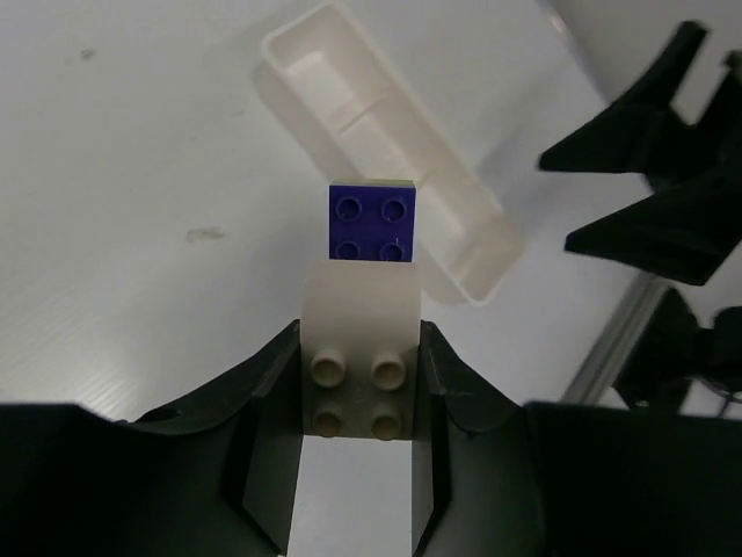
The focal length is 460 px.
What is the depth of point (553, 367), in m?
0.52
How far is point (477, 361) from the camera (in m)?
0.48
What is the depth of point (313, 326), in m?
0.12
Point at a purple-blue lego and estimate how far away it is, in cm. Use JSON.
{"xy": [372, 217], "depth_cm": 16.2}
